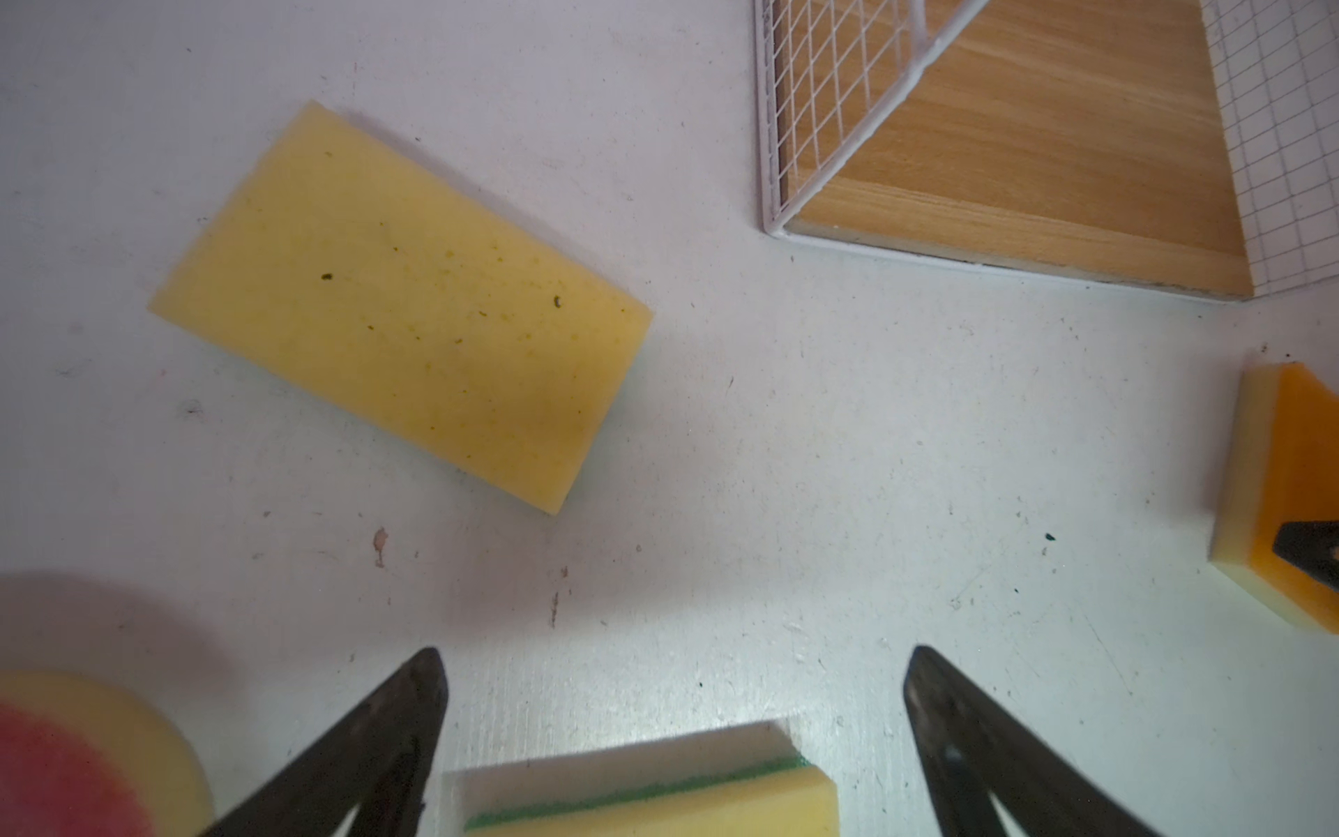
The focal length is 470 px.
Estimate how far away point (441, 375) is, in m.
0.134
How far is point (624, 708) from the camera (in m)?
0.154
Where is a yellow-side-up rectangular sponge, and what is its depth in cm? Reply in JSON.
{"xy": [351, 274], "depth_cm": 13.1}
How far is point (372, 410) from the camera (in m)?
0.130
